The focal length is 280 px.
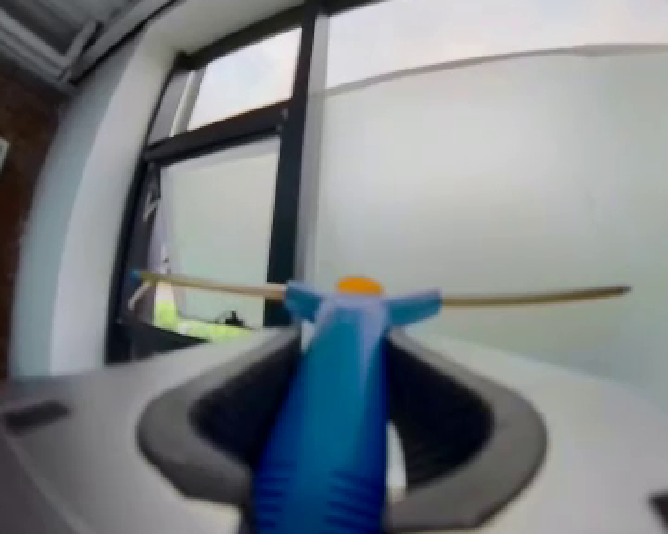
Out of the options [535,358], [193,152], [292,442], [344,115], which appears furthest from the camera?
[193,152]

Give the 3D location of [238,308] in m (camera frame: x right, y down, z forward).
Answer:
(-0.399, 0.184, 1.165)

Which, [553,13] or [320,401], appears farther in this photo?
[553,13]

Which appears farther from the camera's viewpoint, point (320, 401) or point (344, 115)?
point (344, 115)

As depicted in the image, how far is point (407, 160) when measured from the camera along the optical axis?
2.535 feet

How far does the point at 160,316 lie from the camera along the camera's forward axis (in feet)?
4.438

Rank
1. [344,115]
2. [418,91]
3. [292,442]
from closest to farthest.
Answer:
1. [292,442]
2. [418,91]
3. [344,115]

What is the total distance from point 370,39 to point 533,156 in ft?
2.694

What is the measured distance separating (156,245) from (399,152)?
122.5cm

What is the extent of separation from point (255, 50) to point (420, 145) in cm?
114.5

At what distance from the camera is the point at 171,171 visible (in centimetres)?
125.6

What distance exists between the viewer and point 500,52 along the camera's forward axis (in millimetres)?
703

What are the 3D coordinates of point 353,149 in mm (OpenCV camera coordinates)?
(64, -382, 847)

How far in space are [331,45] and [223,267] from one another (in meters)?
1.084

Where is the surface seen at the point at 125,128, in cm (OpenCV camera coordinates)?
(-105.5, -62.8, 107.8)

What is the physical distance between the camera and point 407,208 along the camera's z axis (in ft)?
2.494

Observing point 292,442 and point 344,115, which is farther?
point 344,115

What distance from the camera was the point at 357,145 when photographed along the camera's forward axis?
843 mm

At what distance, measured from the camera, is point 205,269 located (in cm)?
117.7

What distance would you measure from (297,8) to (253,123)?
76.5 centimetres

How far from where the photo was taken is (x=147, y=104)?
116.3 centimetres

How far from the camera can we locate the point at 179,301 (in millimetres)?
1327

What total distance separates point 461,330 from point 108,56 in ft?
8.181
